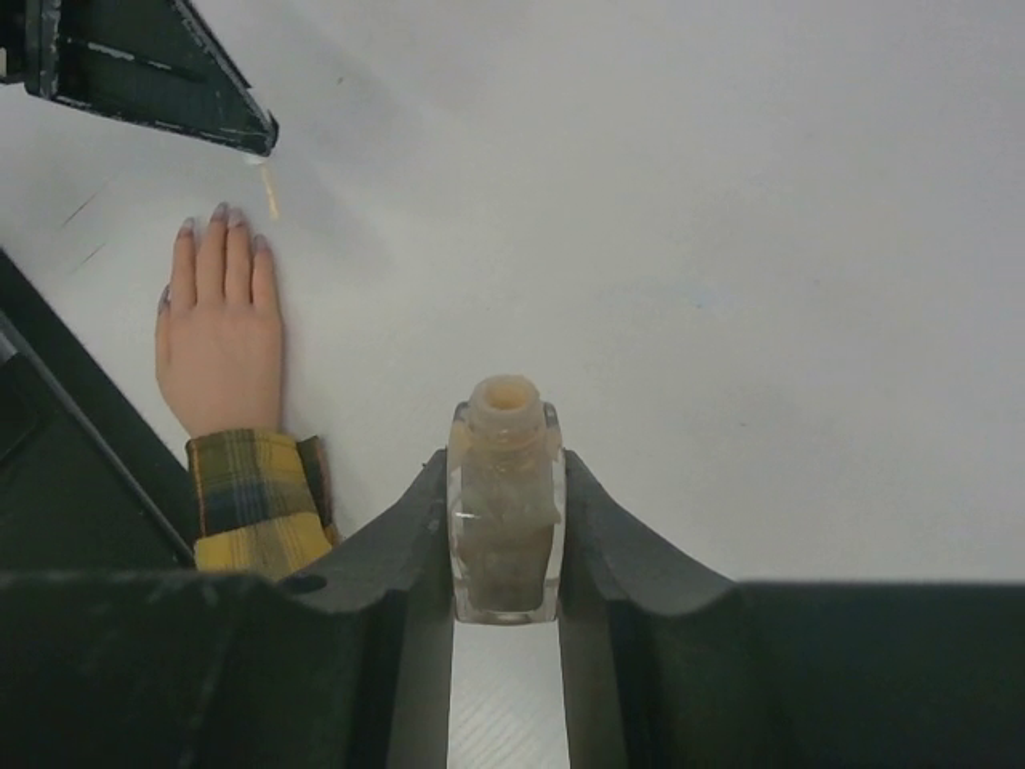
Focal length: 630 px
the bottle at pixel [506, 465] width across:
2.0 cm
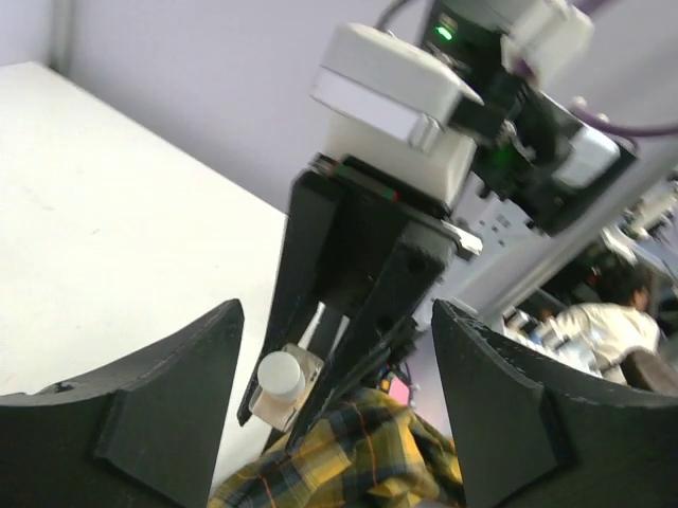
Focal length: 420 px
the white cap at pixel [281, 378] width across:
2.3 cm
